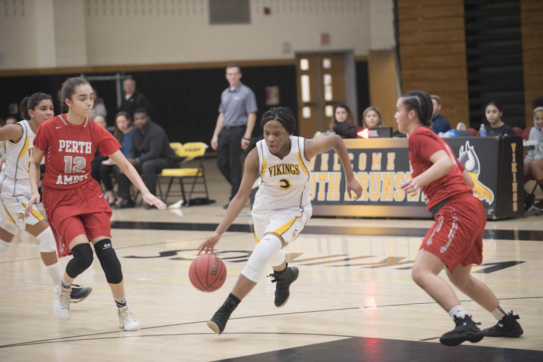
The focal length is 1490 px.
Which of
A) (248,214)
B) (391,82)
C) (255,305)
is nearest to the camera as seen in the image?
(255,305)

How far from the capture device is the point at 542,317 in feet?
29.9

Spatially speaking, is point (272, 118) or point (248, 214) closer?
point (272, 118)

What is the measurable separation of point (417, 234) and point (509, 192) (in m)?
1.64

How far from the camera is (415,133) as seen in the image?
793 cm

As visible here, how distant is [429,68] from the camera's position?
29.8 metres

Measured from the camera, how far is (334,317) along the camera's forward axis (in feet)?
31.4

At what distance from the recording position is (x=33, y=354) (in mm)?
8401

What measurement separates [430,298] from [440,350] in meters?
2.62

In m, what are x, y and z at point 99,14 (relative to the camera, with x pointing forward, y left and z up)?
(39.76, 4.58, 4.47)

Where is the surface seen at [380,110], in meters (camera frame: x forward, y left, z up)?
(40.26, -2.95, 1.91)

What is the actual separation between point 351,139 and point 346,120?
1.86m

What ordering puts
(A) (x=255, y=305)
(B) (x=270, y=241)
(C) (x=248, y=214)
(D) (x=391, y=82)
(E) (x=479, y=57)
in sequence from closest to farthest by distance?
1. (B) (x=270, y=241)
2. (A) (x=255, y=305)
3. (C) (x=248, y=214)
4. (E) (x=479, y=57)
5. (D) (x=391, y=82)

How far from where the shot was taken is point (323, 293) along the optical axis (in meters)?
11.1

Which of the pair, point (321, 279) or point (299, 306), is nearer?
point (299, 306)

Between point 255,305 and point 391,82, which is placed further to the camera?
point 391,82

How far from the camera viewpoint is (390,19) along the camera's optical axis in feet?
127

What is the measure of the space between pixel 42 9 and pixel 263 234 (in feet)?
94.5

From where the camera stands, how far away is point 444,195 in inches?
312

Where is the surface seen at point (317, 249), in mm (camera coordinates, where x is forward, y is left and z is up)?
(14966, -466, -690)

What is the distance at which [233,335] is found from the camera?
8.96 meters

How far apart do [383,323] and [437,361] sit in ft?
5.76

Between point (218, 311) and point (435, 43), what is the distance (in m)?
21.5
